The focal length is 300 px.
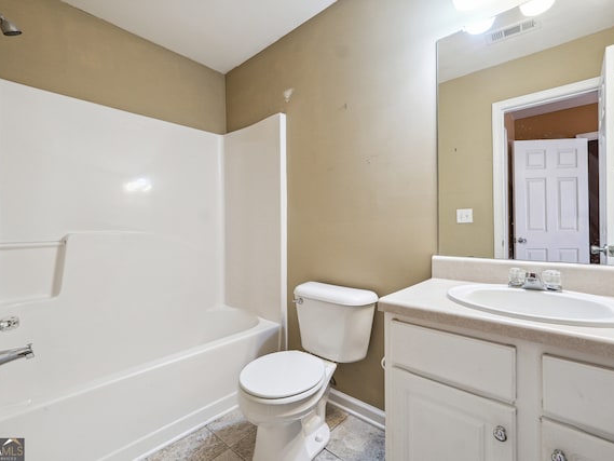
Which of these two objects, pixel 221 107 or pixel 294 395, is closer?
pixel 294 395

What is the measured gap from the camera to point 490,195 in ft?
4.38

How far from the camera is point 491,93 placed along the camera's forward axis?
4.36 ft

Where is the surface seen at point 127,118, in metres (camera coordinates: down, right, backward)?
(-0.75, -1.19, -1.96)

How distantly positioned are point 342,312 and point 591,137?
1.22 metres

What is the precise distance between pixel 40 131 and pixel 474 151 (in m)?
2.27

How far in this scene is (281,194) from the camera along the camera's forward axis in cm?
204

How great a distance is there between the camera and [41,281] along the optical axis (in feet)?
5.41

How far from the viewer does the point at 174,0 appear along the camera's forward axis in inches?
68.5

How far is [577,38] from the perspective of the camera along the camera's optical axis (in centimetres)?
113

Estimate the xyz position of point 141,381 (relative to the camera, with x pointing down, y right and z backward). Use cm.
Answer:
(72, -78, -140)

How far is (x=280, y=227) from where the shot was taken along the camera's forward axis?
2059mm

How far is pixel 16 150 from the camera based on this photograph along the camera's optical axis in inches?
61.7

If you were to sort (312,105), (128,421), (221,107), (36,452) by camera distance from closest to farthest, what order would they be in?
(36,452)
(128,421)
(312,105)
(221,107)

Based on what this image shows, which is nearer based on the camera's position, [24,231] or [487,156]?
[487,156]

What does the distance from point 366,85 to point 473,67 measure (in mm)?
512

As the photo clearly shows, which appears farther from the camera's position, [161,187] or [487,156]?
[161,187]

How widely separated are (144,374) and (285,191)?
1.31 metres

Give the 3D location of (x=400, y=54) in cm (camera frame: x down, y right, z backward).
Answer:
(-89, 47, -152)

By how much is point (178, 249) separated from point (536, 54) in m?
2.30

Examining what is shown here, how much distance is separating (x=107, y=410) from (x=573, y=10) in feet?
8.20

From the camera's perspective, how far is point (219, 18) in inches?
74.4

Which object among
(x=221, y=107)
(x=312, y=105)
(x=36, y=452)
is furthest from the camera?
(x=221, y=107)
